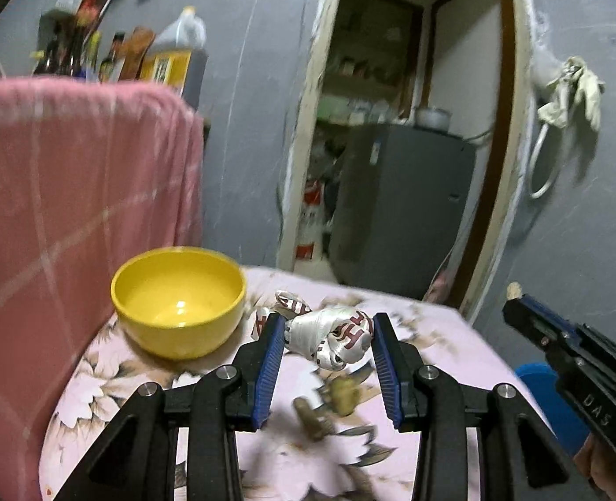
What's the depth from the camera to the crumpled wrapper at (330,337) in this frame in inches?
Looks like 4.2 inches.
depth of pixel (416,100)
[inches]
Around 63.2 inches.
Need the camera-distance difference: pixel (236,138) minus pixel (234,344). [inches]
Estimated 12.9 inches.
